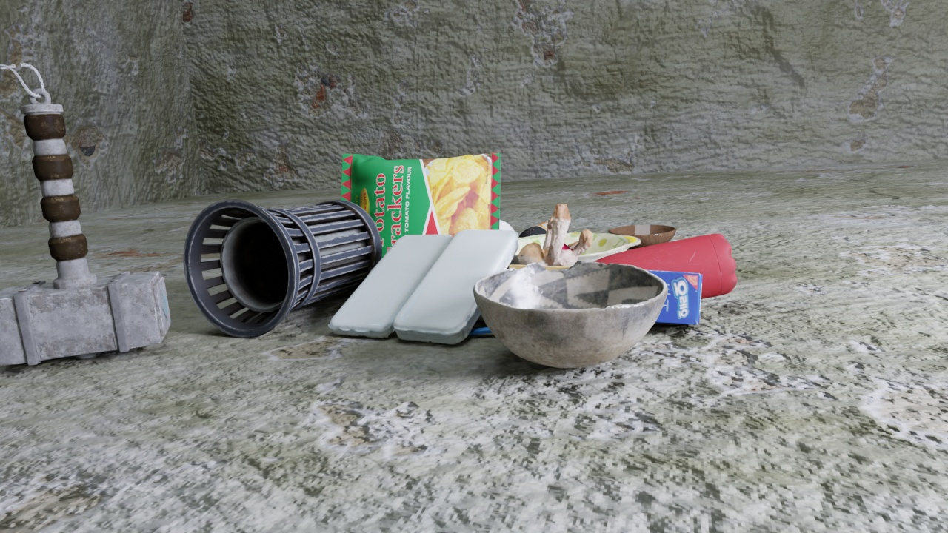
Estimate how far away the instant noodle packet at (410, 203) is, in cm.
106.0
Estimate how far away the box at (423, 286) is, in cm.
83.0
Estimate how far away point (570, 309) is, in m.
0.607
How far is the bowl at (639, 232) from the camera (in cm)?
121.1
